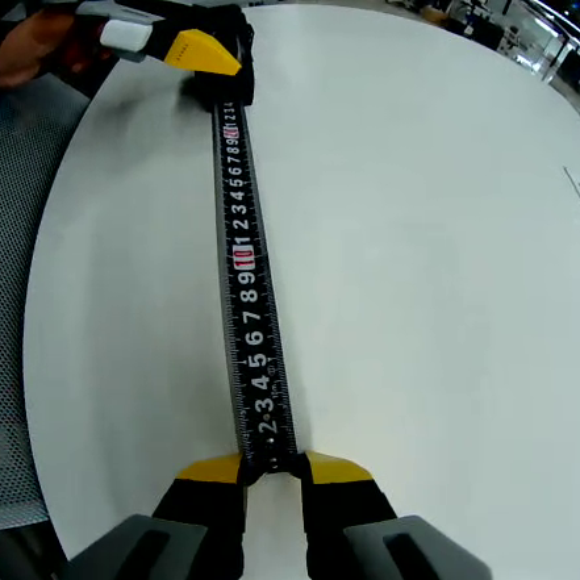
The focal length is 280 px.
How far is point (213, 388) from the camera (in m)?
0.13
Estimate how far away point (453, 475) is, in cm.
11.3
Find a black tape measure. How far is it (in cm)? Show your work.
Position in the image: (251, 328)
Endpoints: (222, 294), (271, 287)
Span in the image = sqrt((271 - 222)^2 + (294 - 287)^2) = 49 px
True span ≈ 2.2 cm
Distance from the camera = focal length * true span / span in the image = 280 * 2.2 / 49 = 12.6 cm
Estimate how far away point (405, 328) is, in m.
0.13
